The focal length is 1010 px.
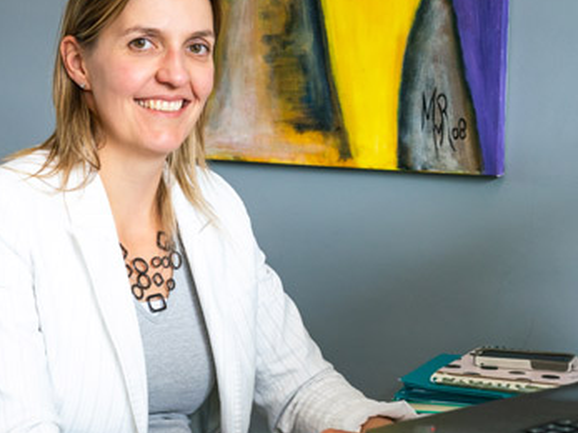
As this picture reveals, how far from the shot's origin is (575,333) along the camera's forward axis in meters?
2.03

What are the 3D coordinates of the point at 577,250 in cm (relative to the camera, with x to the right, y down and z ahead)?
(57, 7, 202)

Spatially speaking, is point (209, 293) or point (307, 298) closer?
point (209, 293)

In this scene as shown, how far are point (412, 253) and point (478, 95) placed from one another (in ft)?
1.22

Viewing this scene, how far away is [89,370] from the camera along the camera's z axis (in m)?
1.38

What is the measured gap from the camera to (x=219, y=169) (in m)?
2.42

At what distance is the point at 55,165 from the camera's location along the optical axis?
1.48 meters

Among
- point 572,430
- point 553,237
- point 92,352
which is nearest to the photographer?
point 572,430

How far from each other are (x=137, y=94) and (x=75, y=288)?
1.03 feet

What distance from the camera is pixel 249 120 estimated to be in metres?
2.33

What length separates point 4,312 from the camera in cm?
127

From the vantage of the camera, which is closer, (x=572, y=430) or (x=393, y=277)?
(x=572, y=430)

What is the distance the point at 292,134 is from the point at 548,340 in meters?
0.71

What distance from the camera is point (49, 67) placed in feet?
8.62

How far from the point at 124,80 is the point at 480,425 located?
874 millimetres

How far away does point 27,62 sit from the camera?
265 cm

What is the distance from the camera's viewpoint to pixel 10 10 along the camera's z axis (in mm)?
2677

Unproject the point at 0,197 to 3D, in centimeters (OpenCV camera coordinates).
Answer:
(-39, -3, 135)

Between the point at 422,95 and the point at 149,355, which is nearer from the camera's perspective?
the point at 149,355

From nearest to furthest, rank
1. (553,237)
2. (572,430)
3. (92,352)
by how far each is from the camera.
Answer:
(572,430) → (92,352) → (553,237)

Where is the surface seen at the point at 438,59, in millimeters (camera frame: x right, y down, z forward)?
(311, -327, 2104)

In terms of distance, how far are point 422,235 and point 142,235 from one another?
795 millimetres

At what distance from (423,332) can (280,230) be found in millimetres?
412
